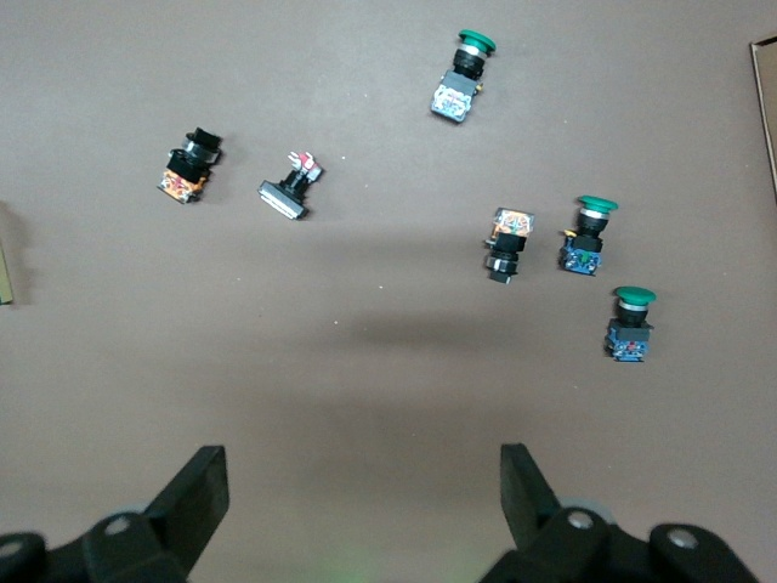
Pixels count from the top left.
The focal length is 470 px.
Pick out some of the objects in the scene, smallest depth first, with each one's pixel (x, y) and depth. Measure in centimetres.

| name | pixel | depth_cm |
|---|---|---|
| green push button switch | [475, 39] | 43.8 |
| green push button switch | [594, 203] | 47.4 |
| green push button switch | [630, 295] | 50.0 |

